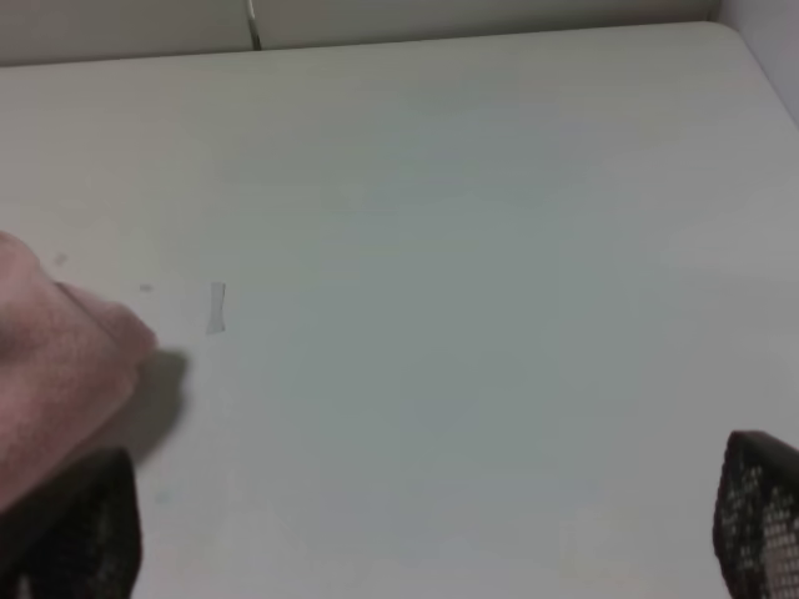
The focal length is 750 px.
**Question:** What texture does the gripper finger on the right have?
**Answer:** A bumpy, grid-like texture

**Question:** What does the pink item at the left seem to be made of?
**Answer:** It seems to be made of soft, fuzzy fabric.

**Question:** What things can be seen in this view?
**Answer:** A pale flat surface, a pink cloth and two dark gripper fingers

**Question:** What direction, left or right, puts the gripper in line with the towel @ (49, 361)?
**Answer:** left

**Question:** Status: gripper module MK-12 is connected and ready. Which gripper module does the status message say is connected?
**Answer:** MK-12

